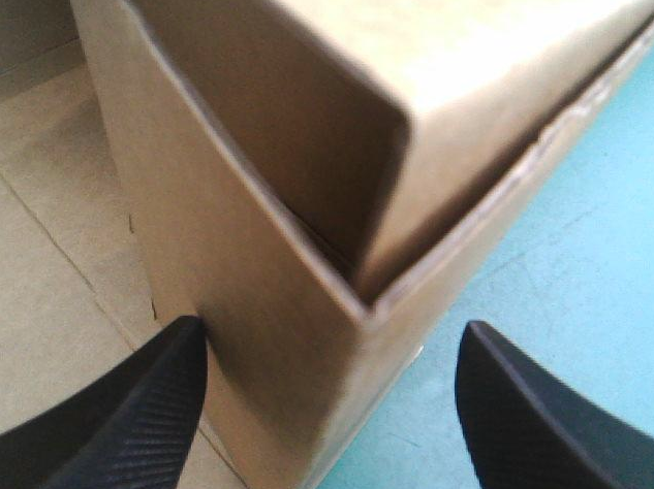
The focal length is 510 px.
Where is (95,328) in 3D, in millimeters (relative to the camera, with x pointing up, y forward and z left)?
(-38, 235, 105)

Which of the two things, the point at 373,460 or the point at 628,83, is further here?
the point at 628,83

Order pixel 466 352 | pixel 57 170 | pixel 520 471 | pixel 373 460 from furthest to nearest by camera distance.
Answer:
pixel 57 170 > pixel 373 460 > pixel 466 352 > pixel 520 471

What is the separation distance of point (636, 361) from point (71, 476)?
24.7cm

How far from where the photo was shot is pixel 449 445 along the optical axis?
0.719 feet

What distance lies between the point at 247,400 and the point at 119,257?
0.145 metres

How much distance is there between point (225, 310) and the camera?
0.109m

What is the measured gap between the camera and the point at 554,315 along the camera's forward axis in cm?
24.6

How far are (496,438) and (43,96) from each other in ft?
0.986

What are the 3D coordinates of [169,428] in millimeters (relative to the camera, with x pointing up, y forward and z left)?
(-35, 100, 30)

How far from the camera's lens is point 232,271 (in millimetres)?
92

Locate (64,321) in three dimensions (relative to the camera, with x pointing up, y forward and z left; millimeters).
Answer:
(-35, 236, 119)

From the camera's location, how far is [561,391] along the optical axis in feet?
0.294

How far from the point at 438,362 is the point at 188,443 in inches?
5.76

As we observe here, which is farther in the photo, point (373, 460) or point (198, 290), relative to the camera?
point (373, 460)

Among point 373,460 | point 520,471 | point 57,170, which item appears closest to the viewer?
point 520,471

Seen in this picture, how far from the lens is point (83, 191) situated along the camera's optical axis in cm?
26.6

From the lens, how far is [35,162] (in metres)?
0.273

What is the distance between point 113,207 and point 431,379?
0.177 m

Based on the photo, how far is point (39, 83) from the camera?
0.297 m

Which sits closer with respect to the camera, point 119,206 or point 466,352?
point 466,352

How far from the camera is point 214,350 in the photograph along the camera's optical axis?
141mm

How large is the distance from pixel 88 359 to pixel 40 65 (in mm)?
186
